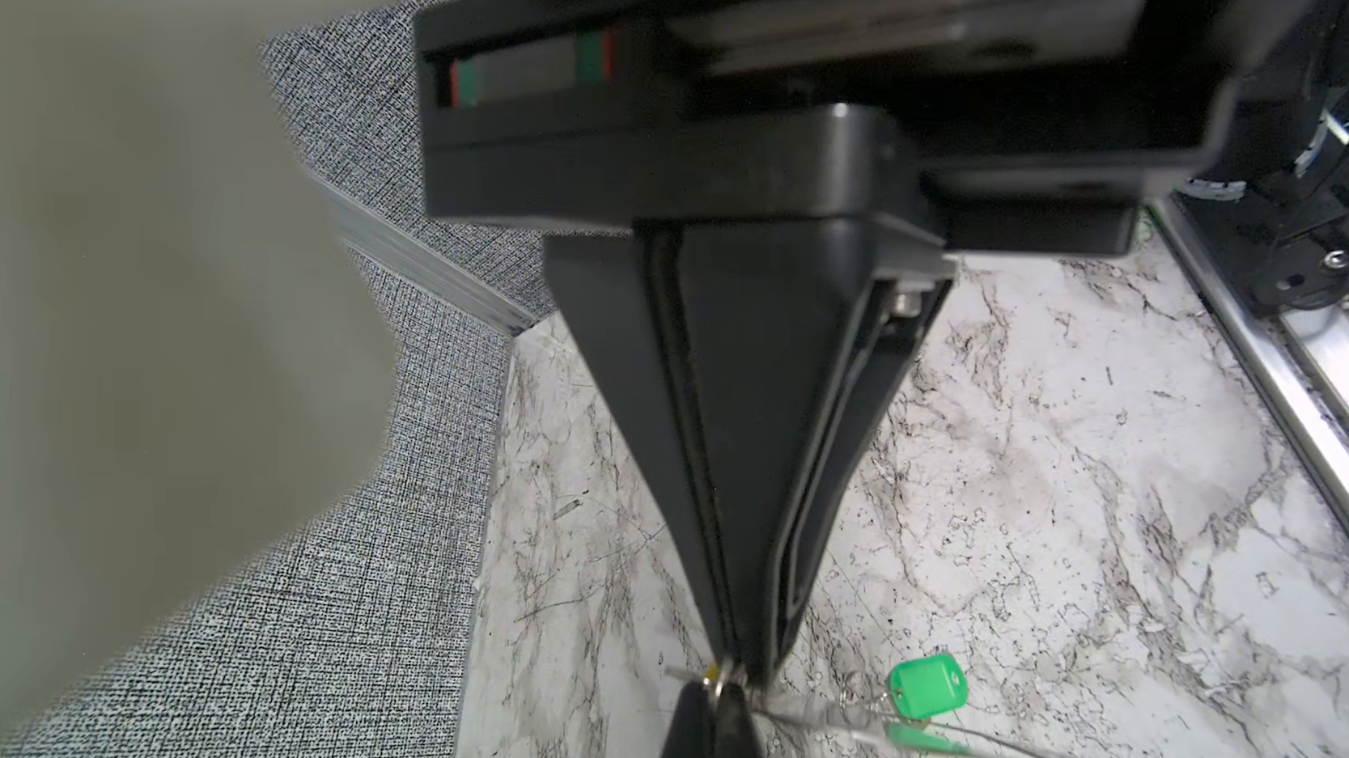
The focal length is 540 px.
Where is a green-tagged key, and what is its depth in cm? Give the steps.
Pixel: (929, 690)
Edge pixels: (892, 699), (964, 674)
Apparent size = sqrt((964 - 892)^2 + (699 - 674)^2) = 76 px
Actual size ≈ 4.5 cm
Depth = focal length * actual size / apparent size = 540 * 4.5 / 76 = 32.0 cm
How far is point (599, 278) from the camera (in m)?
0.072
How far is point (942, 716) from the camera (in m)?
0.324
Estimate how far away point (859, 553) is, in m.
0.389
